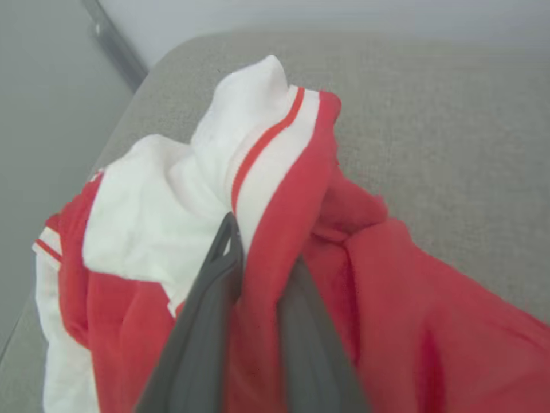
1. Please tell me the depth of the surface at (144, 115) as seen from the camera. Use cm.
about 26.1 cm
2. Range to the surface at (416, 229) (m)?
about 0.179 m
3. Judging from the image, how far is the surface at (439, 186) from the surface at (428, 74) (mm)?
about 111 mm
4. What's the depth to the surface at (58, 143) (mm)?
about 464 mm
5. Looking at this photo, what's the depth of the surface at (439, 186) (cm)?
about 18.9 cm
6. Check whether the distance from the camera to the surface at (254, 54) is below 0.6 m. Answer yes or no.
yes
